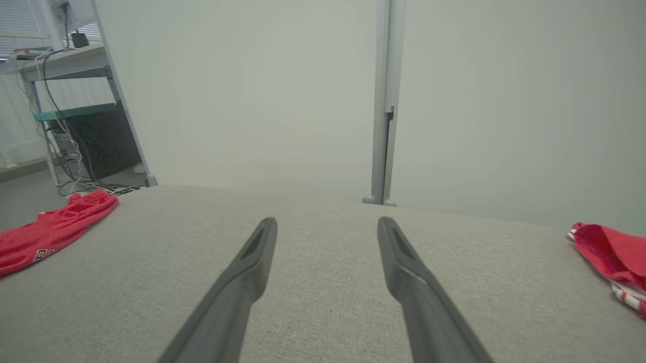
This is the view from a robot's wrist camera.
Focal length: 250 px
Tell me if the point at x=401, y=96 is nearer to the camera than 40 cm.
Answer:
No
Estimate the distance from the camera to the point at x=371, y=26. Answer in a sentence.
Answer:
Along the camera's viewing axis, the point at x=371, y=26 is 59.1 cm out.
Which is closer to where the photo was taken from, the point at x=46, y=193 or the point at x=317, y=329? Answer in a sentence.
Answer:
Of the point at x=46, y=193 and the point at x=317, y=329, the one in front from the camera's view is the point at x=317, y=329.
